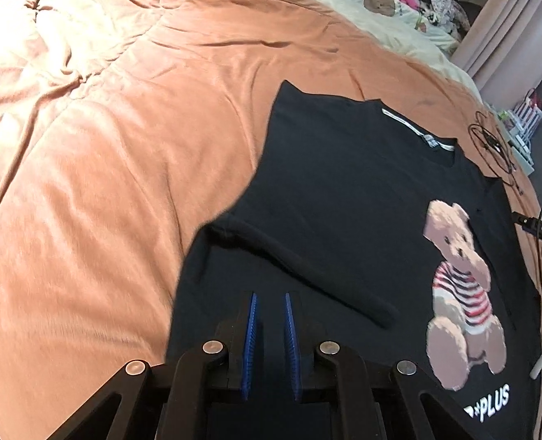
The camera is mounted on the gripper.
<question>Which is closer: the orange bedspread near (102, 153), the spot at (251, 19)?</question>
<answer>orange bedspread near (102, 153)</answer>
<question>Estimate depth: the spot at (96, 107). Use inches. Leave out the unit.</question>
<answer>8.5</answer>
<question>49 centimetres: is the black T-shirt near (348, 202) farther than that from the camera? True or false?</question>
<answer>False.</answer>
